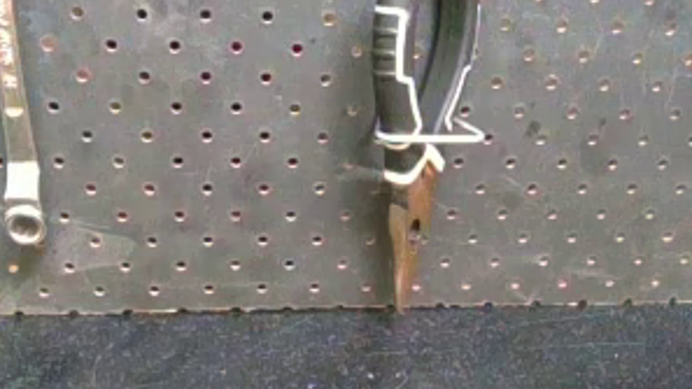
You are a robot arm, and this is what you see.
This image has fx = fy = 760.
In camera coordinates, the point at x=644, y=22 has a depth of 13.5 in.
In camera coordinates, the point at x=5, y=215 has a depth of 13.1 in.
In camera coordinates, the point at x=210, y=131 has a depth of 13.0 in.
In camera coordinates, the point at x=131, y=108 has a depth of 12.7 in.
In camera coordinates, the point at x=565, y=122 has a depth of 14.0 in.
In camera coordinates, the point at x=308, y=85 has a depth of 13.0 in.
